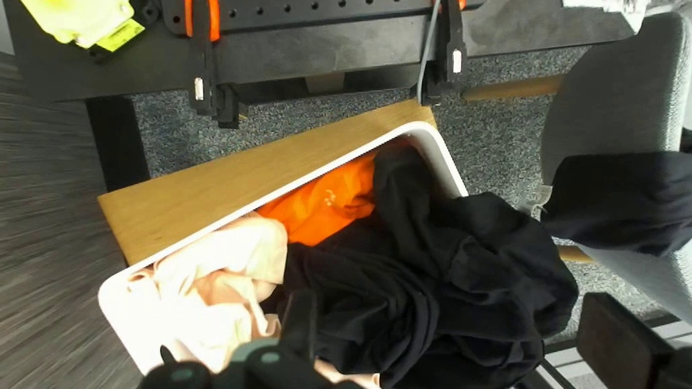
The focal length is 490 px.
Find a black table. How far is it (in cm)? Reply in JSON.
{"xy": [341, 54], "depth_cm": 47.1}
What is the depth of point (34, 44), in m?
0.465
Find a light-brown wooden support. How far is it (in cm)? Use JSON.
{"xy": [213, 191], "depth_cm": 62.8}
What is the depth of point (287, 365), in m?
0.113
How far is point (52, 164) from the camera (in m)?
0.849
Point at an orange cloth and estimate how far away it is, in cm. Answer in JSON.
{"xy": [328, 201], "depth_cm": 59.9}
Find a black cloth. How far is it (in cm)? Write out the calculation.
Location: (637, 197)
Edges: (627, 153), (650, 254)
Size in pixels = √((650 - 627)² + (254 - 153)²) = 104 px
Actual size ≈ 11.5 cm
Distance from the camera = focal length × actual size / size in pixels = 490 × 11.5 / 104 = 54.2 cm
